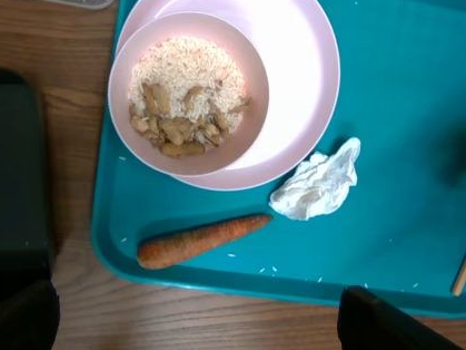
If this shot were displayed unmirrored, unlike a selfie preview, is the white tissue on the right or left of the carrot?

right

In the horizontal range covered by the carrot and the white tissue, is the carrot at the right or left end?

left

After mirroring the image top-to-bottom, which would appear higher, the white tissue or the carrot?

the carrot

